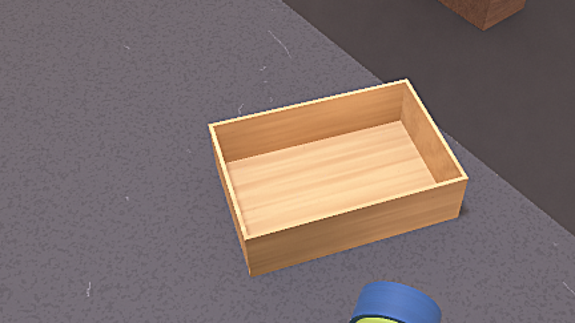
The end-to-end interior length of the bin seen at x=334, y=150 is 3.6 in.
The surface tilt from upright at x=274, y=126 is 0°.
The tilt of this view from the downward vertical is 41°.
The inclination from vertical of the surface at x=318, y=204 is 90°.
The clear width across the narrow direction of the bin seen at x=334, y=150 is 2.4 in.
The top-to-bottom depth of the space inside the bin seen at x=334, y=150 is 1.0 in.
